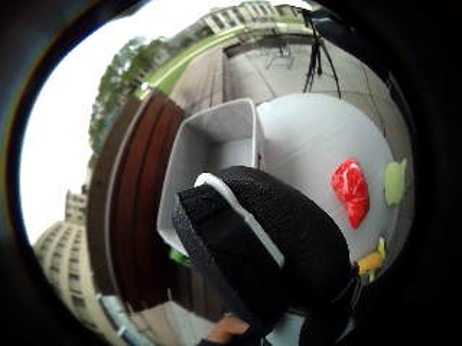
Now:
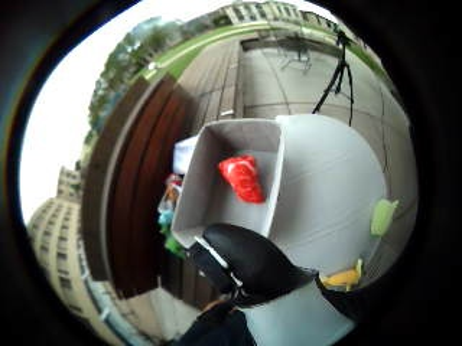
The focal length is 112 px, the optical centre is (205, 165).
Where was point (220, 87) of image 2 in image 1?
[208, 95]
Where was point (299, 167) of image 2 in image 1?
[286, 147]
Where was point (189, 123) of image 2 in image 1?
hidden
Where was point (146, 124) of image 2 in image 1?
[142, 138]
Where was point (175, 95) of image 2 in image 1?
[167, 109]
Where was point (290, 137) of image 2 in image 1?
[273, 118]
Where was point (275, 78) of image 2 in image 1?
[260, 77]
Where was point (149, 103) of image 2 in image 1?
[143, 118]
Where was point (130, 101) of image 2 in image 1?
[126, 119]
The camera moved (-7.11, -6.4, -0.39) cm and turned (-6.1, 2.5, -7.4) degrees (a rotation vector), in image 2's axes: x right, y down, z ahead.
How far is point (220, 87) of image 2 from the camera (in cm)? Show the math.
In image 1: (208, 95)
Lens distortion: too large to triangulate
Depth ≈ 121.4 cm
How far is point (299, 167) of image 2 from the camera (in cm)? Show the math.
In image 1: (286, 147)
Lens distortion: too large to triangulate
Depth ≈ 30.7 cm
